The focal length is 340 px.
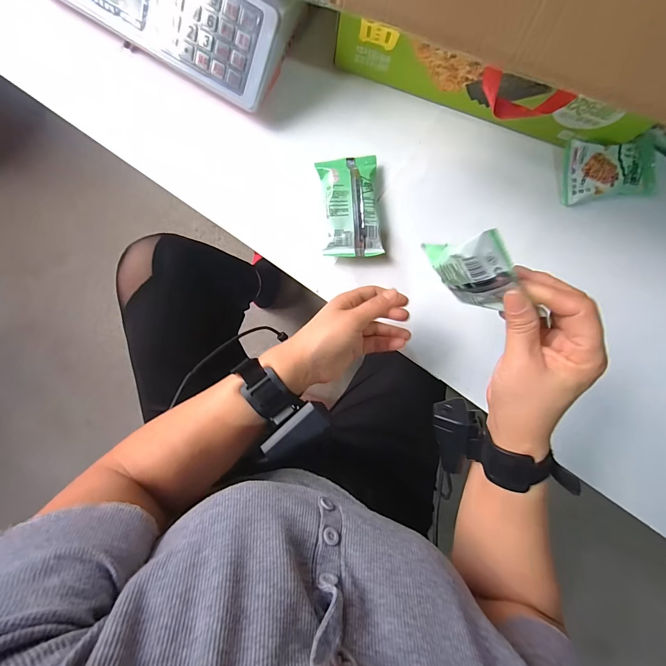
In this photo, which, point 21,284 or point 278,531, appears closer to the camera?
point 278,531

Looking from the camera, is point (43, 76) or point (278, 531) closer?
point (278, 531)

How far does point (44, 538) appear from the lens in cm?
19.1

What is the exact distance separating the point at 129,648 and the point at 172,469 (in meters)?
0.155

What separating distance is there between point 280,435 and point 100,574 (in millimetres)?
164

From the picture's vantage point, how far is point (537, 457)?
25.9cm

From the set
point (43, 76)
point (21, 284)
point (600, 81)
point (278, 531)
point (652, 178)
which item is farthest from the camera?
point (21, 284)

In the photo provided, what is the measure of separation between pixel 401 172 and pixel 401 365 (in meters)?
0.279

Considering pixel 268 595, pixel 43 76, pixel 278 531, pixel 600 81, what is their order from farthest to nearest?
pixel 43 76, pixel 600 81, pixel 278 531, pixel 268 595

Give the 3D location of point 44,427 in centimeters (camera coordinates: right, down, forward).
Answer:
(-69.5, 22.9, 81.5)

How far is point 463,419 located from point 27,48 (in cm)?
67.9

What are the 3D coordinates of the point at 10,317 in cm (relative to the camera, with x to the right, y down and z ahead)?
(-79.5, -3.7, 83.4)

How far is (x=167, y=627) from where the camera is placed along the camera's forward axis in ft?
0.496

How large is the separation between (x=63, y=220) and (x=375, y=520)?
1.019 meters

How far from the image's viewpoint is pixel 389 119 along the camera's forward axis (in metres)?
0.474

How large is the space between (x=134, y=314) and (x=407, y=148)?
0.430m

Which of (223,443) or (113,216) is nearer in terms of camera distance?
(223,443)

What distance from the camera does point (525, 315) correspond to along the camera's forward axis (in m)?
0.244

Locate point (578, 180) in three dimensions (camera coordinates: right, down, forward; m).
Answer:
(0.349, -0.217, 0.477)

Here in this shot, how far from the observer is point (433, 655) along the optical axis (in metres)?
0.173

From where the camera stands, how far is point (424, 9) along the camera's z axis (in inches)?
11.54

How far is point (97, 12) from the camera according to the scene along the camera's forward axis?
0.427 meters

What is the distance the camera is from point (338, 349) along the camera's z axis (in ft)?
1.034
